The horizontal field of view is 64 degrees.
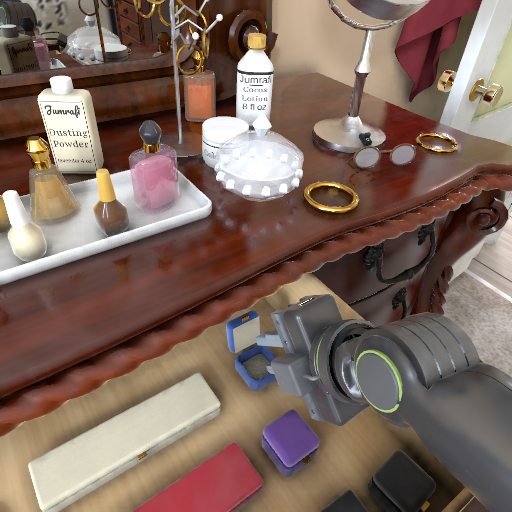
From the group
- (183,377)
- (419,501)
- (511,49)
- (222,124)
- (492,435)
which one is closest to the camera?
(492,435)

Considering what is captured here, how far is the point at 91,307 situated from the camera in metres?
0.377

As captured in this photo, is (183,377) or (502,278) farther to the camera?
(502,278)

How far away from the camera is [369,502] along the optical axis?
0.420m

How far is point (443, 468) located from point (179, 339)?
1.003 feet

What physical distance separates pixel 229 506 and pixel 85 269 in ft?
0.880

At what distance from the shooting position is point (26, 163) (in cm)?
57.1

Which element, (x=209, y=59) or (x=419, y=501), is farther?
(x=209, y=59)

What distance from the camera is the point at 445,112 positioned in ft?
3.351

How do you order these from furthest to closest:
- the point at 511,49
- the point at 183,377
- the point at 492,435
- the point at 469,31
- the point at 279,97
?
the point at 469,31 → the point at 511,49 → the point at 279,97 → the point at 183,377 → the point at 492,435

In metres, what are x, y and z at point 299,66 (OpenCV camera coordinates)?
(0.102, -0.445, 0.968)

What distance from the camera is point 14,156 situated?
0.585m

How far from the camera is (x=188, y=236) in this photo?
18.34 inches

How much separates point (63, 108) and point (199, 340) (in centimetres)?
33.9

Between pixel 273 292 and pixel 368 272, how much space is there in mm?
247

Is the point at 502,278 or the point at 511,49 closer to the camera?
the point at 511,49

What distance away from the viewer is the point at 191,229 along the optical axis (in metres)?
0.476

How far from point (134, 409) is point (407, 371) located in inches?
12.59

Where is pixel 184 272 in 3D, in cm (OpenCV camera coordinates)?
(-7.3, 1.7, 42.0)

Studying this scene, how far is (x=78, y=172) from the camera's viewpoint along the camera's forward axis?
553mm

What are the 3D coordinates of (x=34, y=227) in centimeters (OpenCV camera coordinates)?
(-21.6, -2.8, 40.2)

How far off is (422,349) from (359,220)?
0.275m

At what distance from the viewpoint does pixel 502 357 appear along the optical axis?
158.1cm
